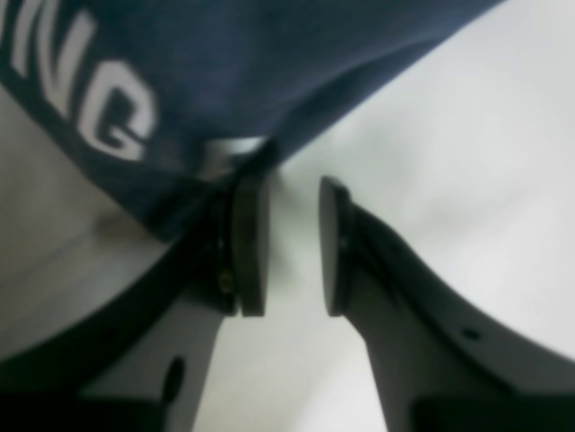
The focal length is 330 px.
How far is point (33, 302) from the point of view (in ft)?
0.470

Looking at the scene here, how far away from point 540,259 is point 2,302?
245 millimetres

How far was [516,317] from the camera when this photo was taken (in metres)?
0.152

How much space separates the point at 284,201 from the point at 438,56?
0.093m

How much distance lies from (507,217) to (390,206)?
56mm

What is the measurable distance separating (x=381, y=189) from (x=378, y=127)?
0.027m

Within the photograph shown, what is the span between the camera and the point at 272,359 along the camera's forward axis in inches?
5.87

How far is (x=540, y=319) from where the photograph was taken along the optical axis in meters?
0.153

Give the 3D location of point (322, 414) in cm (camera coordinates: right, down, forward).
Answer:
(1.6, 9.3, 15.2)

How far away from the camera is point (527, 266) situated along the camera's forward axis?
153mm

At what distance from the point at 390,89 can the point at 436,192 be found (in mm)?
50

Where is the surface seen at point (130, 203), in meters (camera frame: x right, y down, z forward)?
(-0.065, -0.005, 0.137)

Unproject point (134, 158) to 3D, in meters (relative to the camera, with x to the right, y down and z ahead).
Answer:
(-0.061, -0.023, 0.132)

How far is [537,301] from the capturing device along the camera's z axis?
153 mm

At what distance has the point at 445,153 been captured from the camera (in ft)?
0.480

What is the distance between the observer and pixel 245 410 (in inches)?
5.89

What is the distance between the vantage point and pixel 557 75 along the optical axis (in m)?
0.146
